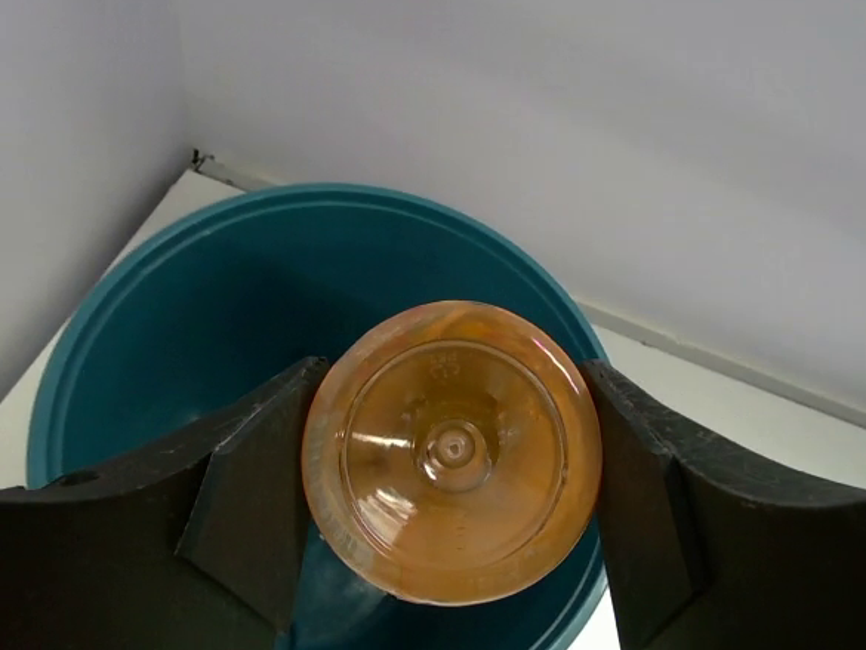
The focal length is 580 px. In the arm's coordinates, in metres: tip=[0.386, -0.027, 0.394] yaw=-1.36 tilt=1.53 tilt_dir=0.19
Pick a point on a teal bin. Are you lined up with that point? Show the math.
Teal bin: pixel (277, 276)
Going straight down, the gripper lands at: (455, 370)
Offset right in the image ≈ -0.063 m
Offset up in the image ≈ 0.133 m
Image right, in the arm's axes = (cos(yaw), sin(yaw)) = (cos(-1.36), sin(-1.36)) = (0.209, -0.978)
Image up, in the arm's axes = (-sin(yaw), cos(yaw)) = (0.978, 0.209)
Move = offset right × image right + offset up × image up = -0.063 × (0.209, -0.978) + 0.133 × (0.978, 0.209) = (0.117, 0.089) m
New position = tip + move = (0.386, -0.027) + (0.117, 0.089) = (0.503, 0.062) m
Distance to move = √(0.117² + 0.089²) = 0.147 m
Lined up (within 0.02 m)? 0.147 ≥ 0.02, so no
